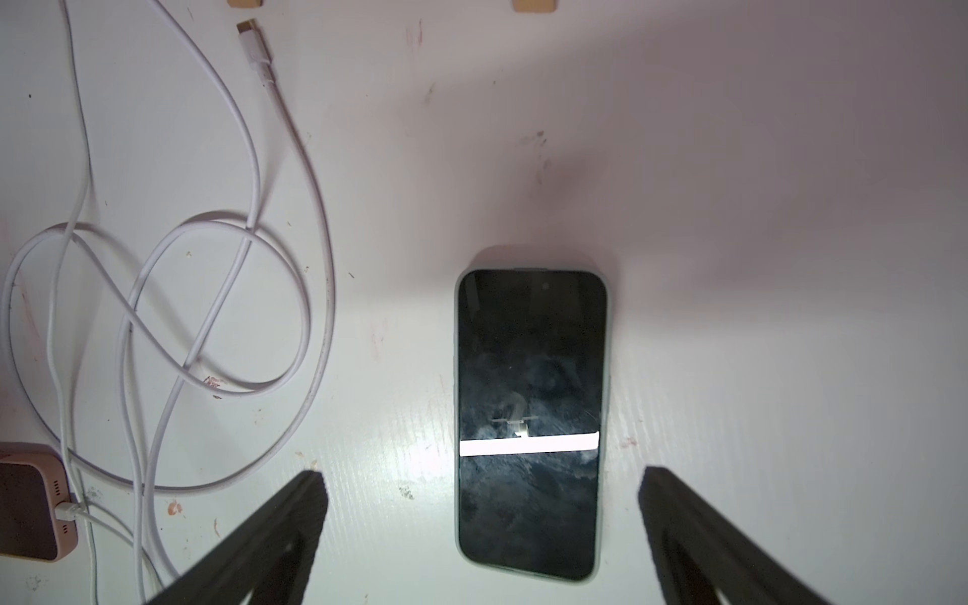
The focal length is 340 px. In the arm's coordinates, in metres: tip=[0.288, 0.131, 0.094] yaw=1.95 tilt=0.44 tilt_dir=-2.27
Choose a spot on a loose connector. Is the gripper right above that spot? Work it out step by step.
Loose connector: pixel (251, 33)
Going straight down, the gripper lands at: (513, 394)
Error right in the picture ≈ -0.145 m
Error up in the picture ≈ 0.177 m
Picture right, in the arm's axes = (cos(yaw), sin(yaw)) = (cos(1.95), sin(1.95)) = (-0.370, 0.929)
Picture up, in the arm's axes = (-sin(yaw), cos(yaw)) = (-0.929, -0.370)
Move = error right × picture right + error up × picture up = -0.145 × (-0.370, 0.929) + 0.177 × (-0.929, -0.370) = (-0.111, -0.200) m
Target = tip + move = (0.288, 0.131) + (-0.111, -0.200) = (0.177, -0.069) m
Distance to move = √((-0.111)² + (-0.200)²) = 0.229 m
Lined up (within 0.02 m)? 0.229 ≥ 0.02, so no
